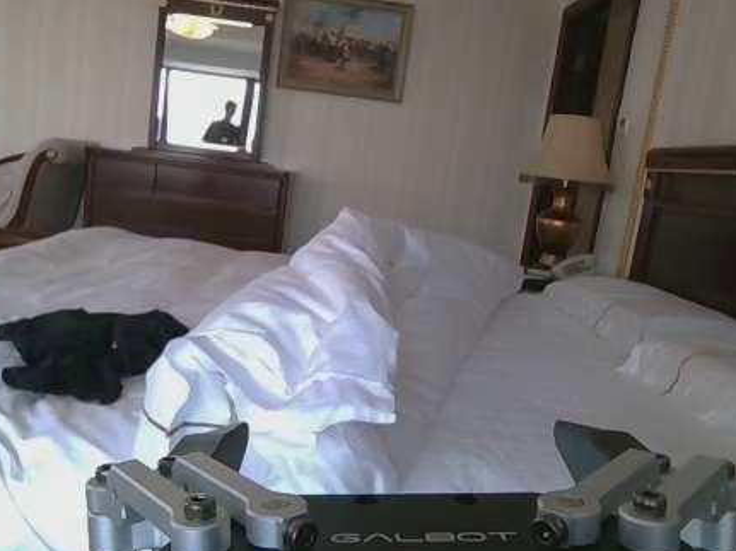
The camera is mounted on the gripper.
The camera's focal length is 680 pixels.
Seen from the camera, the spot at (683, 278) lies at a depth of 232 cm.
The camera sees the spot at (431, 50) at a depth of 418 cm.
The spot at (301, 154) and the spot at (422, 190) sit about 80 cm from each other.
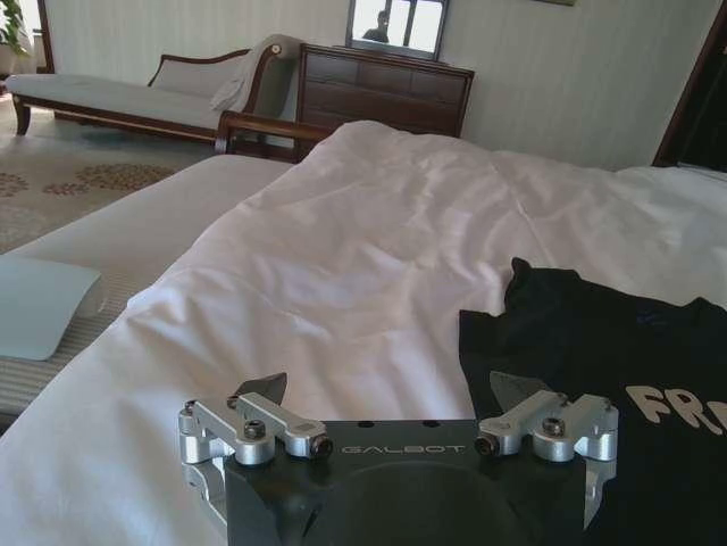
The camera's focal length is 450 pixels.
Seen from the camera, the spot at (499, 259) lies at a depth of 64 cm.
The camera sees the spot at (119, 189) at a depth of 244 cm.
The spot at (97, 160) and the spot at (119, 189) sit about 58 cm from each other.
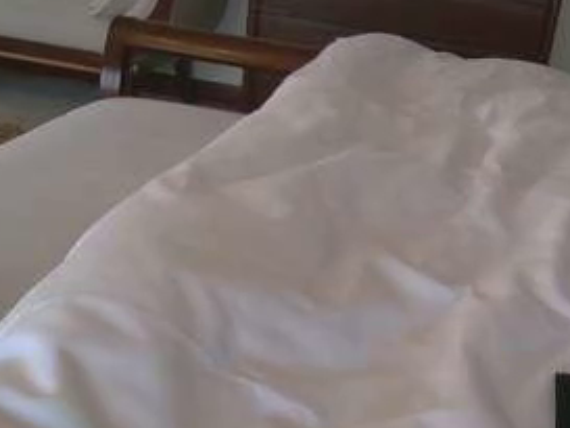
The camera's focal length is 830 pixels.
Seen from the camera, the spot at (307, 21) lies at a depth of 320 cm.
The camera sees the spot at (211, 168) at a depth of 72 cm.
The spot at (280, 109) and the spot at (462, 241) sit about 36 cm from each other.
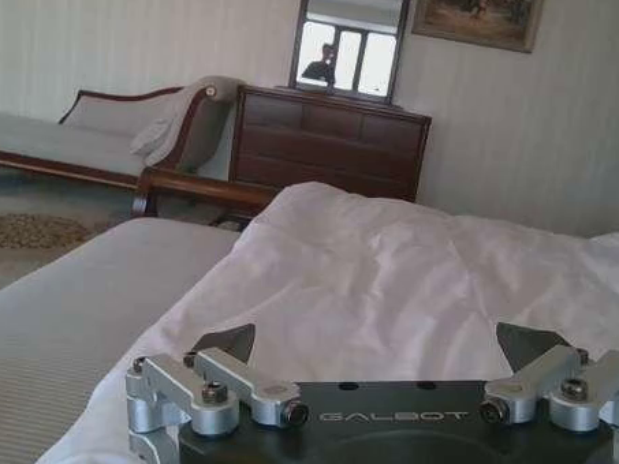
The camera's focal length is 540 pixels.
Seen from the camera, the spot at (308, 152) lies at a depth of 320 cm.
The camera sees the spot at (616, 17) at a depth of 324 cm.
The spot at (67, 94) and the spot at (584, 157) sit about 351 cm from each other.
